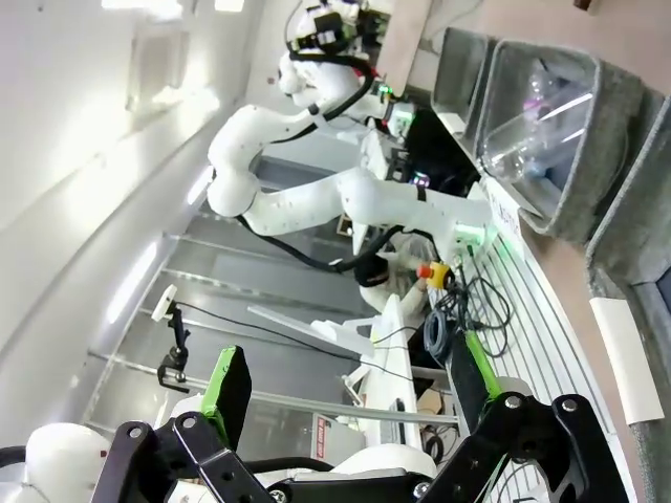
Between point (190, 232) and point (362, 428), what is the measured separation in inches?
148.09

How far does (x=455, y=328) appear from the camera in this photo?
1.006 m

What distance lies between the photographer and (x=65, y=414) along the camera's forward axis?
228.4 centimetres

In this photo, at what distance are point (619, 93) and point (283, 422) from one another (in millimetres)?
3383

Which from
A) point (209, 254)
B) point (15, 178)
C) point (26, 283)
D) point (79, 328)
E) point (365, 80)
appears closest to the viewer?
point (365, 80)

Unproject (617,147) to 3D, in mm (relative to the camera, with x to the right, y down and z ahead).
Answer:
(304, -122, 321)

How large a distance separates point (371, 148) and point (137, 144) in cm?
188.6

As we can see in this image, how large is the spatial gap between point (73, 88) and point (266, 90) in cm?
401.8

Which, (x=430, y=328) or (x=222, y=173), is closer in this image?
(x=222, y=173)

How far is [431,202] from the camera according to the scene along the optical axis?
0.952 metres

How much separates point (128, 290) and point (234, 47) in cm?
321.1

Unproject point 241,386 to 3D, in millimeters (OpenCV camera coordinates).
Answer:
(-34, 46, 132)

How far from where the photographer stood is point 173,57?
9.229 feet

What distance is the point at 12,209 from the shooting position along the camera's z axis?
1.493 meters

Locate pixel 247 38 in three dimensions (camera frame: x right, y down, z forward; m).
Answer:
(-1.203, -3.037, 4.548)

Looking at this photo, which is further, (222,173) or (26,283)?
(26,283)

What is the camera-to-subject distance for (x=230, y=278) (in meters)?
4.255

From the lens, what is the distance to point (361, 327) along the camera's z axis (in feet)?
4.506

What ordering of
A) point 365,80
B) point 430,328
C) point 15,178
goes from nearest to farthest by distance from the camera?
point 365,80, point 430,328, point 15,178

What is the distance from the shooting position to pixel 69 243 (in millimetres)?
2146

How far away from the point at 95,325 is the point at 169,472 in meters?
3.346

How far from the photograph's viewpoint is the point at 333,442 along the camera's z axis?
4.072 ft

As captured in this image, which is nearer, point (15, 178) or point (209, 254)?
point (15, 178)
